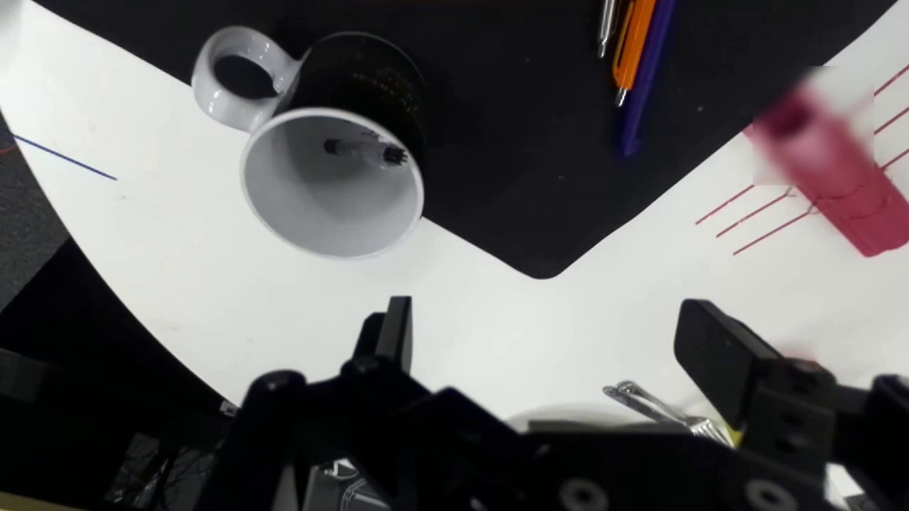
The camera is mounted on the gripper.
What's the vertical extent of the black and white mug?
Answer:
0.100 m
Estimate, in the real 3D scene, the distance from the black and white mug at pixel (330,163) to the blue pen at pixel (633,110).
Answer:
0.192 m
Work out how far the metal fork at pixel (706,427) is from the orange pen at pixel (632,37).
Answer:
0.486 m
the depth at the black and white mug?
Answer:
0.309 m
